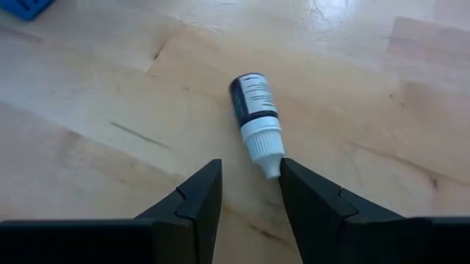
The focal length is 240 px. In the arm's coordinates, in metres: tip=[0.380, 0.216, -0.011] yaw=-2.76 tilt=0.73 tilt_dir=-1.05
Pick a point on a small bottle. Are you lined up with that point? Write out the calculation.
Small bottle: at (252, 110)
Spot straight below the gripper: (257, 171)
Error right in the image ≈ 0.000 m
Error up in the image ≈ 0.022 m
Image right, in the arm's axes = (cos(yaw), sin(yaw)) = (cos(-2.76), sin(-2.76)) = (-0.928, -0.372)
Image up, in the arm's axes = (-sin(yaw), cos(yaw)) = (0.372, -0.928)
Move = error right × image right + error up × image up = 0.000 × (-0.928, -0.372) + 0.022 × (0.372, -0.928) = (0.008, -0.020) m
Target = tip + move = (0.380, 0.216) + (0.008, -0.020) = (0.388, 0.196) m
Length of the move = √(0.008² + (-0.020)²) = 0.022 m
Lined up (within 0.02 m)? 0.022 ≥ 0.02, so no
